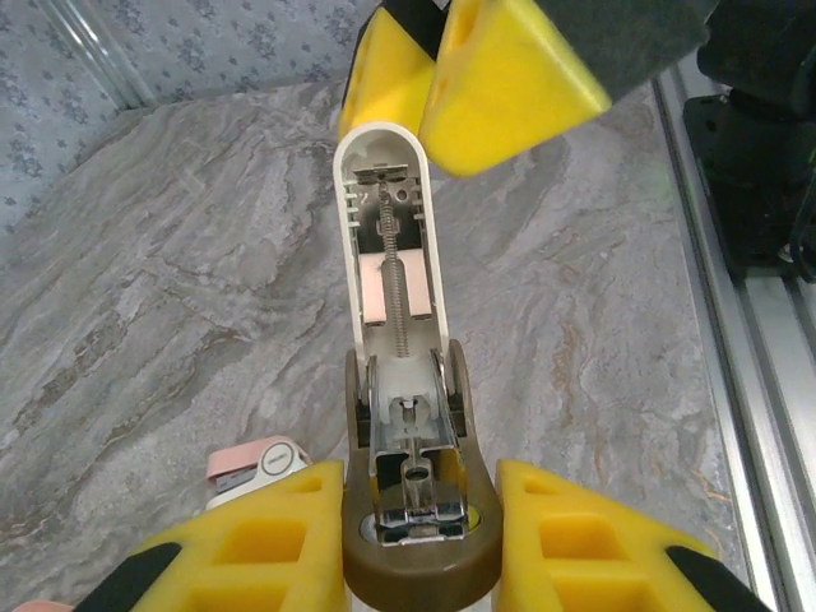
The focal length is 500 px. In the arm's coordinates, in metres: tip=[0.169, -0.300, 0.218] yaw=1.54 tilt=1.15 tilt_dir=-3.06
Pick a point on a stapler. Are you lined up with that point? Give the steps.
Stapler: at (393, 255)
Going straight down, the gripper lands at: (421, 495)
Gap right in the picture ≈ -0.003 m
Gap up in the picture ≈ 0.051 m
Picture right, in the arm's axes = (cos(yaw), sin(yaw)) = (cos(1.54), sin(1.54)) = (0.031, 1.000)
Picture up, in the arm's axes = (-sin(yaw), cos(yaw)) = (-1.000, 0.031)
Move = gap right × picture right + gap up × picture up = -0.003 × (0.031, 1.000) + 0.051 × (-1.000, 0.031) = (-0.051, -0.001) m
New position = tip + move = (0.169, -0.300) + (-0.051, -0.001) = (0.118, -0.301) m
Distance to move = √((-0.051)² + (-0.001)²) = 0.051 m
Lined up (within 0.02 m)? 0.051 ≥ 0.02, so no
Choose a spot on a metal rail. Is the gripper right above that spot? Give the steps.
Metal rail: at (752, 383)
Going straight down, the gripper lands at: (421, 495)
Gap right in the picture ≈ 0.148 m
Gap up in the picture ≈ 0.119 m
Picture right, in the arm's axes = (cos(yaw), sin(yaw)) = (cos(1.54), sin(1.54)) = (0.031, 1.000)
Picture up, in the arm's axes = (-sin(yaw), cos(yaw)) = (-1.000, 0.031)
Move = gap right × picture right + gap up × picture up = 0.148 × (0.031, 1.000) + 0.119 × (-1.000, 0.031) = (-0.114, 0.152) m
New position = tip + move = (0.169, -0.300) + (-0.114, 0.152) = (0.055, -0.148) m
Distance to move = √((-0.114)² + 0.152²) = 0.190 m
Lined up (within 0.02 m)? 0.190 ≥ 0.02, so no
